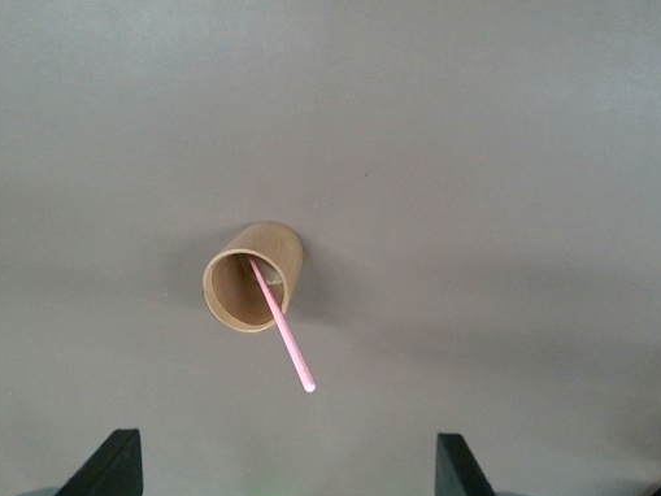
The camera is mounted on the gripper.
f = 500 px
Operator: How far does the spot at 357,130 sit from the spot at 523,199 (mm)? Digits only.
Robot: 197
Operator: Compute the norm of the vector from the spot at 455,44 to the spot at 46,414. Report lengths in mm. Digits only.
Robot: 678
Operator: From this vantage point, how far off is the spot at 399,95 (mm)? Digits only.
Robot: 530
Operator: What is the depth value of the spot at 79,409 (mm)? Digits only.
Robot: 650
